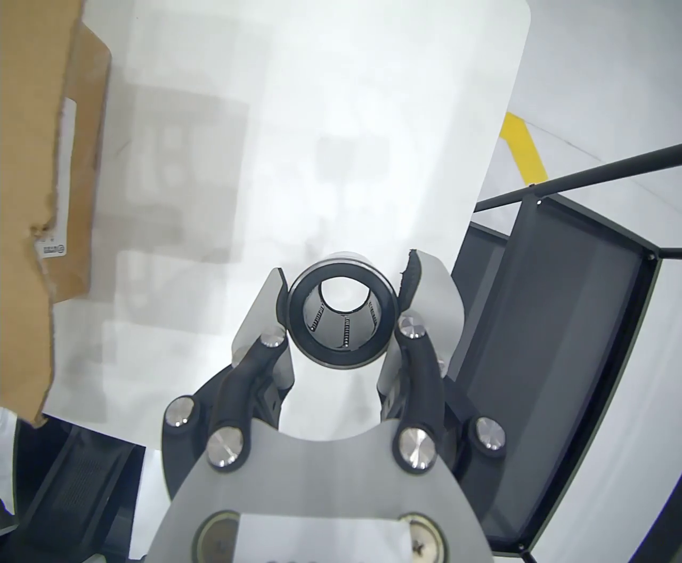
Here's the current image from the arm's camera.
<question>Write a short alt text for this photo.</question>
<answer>A robotic gripper holds a hollow cylindrical part above a white table.</answer>
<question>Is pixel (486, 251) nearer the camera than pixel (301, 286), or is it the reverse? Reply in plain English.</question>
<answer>It's pixel (301, 286).</answer>
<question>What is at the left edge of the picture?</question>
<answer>A cardboard box</answer>
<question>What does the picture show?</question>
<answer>A view from above of a two-fingered gripper around a ring-shaped metal and black part over a white surface, with a cardboard box on the left and dark trays or panels at the right.</answer>
